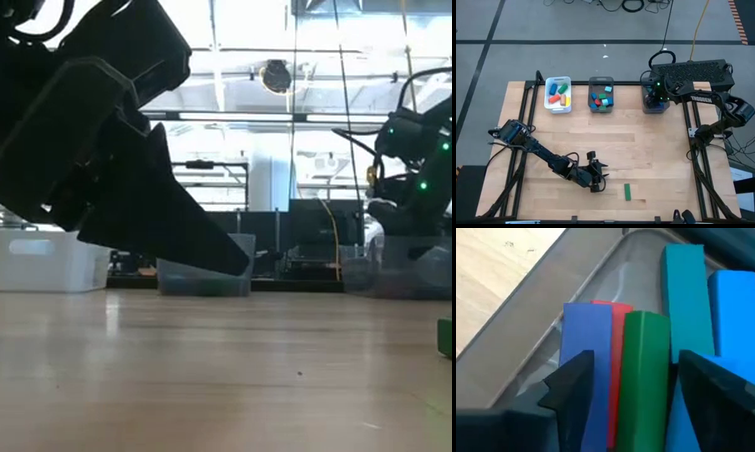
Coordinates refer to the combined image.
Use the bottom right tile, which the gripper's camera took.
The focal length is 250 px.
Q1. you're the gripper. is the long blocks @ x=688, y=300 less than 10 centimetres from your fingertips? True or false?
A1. true

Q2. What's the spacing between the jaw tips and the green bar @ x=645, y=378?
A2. Something like 0.4 inches.

